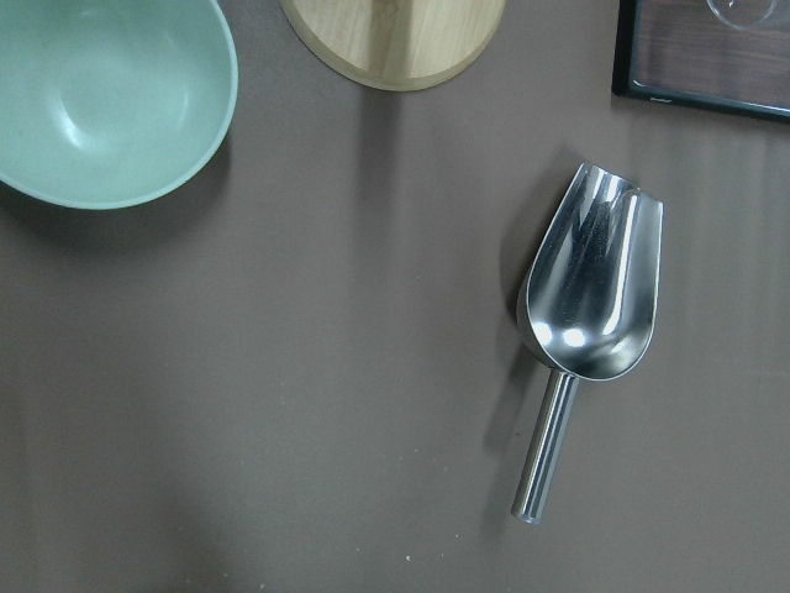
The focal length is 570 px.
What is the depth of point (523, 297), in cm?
35.3
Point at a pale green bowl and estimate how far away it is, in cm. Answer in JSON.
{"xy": [119, 87], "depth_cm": 31.7}
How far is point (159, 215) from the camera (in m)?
0.33
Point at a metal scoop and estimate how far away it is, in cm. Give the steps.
Position in the image: (585, 314)
Edges: (518, 325), (625, 373)
Apparent size = √((625 − 518)² + (373 − 325)²) = 117 px
True size ≈ 7.8 cm
Distance = focal length × true size ÷ apparent size = 570 × 7.8 ÷ 117 = 38.0 cm
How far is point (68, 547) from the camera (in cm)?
33.5
